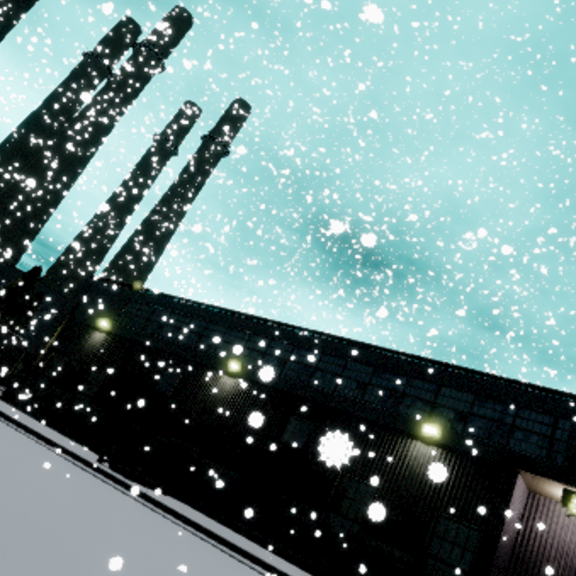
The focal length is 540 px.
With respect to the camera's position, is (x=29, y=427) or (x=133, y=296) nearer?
(x=29, y=427)

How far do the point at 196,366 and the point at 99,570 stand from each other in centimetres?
1812

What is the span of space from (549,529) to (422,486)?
4.09 meters

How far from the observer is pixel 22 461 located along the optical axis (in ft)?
41.7

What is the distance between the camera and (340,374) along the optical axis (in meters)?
20.9

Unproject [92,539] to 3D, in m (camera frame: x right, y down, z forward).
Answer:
(-2.71, 3.55, 7.98)

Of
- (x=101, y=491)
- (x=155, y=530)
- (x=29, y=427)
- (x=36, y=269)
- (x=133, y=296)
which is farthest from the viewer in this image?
(x=36, y=269)

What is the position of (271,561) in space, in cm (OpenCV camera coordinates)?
(-39, 742, 1492)

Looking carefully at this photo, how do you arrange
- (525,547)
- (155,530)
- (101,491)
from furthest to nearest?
(525,547) → (101,491) → (155,530)

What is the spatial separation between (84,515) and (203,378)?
1431 cm

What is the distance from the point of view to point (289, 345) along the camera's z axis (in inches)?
899

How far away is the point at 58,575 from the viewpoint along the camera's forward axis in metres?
5.53

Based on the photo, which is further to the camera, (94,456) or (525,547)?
(94,456)

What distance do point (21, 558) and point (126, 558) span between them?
2639 millimetres

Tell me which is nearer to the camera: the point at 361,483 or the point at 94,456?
the point at 361,483

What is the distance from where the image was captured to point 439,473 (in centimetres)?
487

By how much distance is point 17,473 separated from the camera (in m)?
10.7

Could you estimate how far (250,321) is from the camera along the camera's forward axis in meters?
24.5

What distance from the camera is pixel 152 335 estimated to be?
88.7 ft

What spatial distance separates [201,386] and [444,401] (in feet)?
34.5

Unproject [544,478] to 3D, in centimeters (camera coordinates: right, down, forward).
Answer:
(734, 544, 1500)

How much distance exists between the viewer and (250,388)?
22390mm

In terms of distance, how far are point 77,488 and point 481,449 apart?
11505mm
